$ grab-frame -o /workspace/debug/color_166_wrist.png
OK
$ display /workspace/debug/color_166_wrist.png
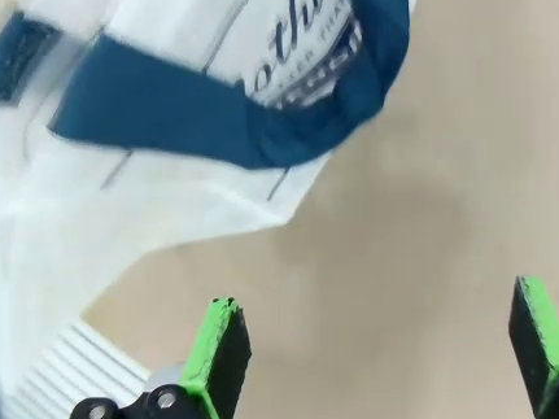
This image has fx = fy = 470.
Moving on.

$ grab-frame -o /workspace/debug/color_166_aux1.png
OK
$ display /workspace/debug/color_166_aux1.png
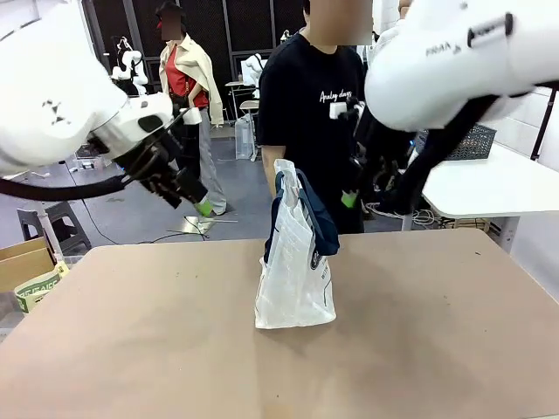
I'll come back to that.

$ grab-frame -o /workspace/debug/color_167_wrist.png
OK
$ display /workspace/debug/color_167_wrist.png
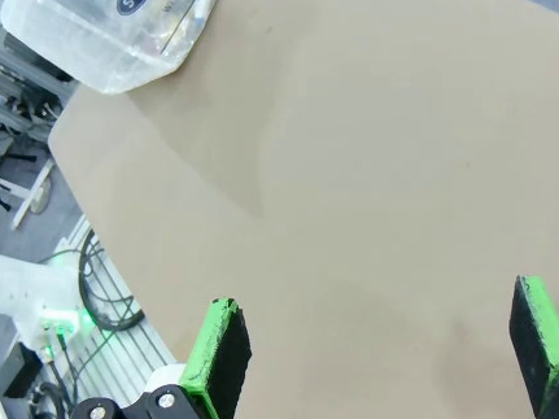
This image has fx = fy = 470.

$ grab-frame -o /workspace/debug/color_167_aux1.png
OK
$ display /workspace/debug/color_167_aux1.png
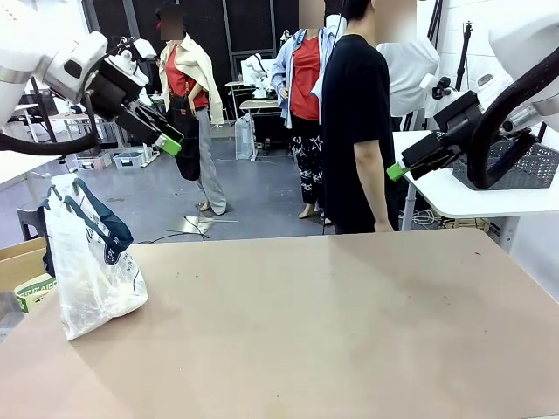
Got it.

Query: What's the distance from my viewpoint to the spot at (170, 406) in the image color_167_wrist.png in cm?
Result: 9.3
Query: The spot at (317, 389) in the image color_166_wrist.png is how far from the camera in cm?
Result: 42.8
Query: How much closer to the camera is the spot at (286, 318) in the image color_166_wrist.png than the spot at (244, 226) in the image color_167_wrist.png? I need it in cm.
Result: 13.0
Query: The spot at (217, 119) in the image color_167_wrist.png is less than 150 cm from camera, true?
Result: Yes.
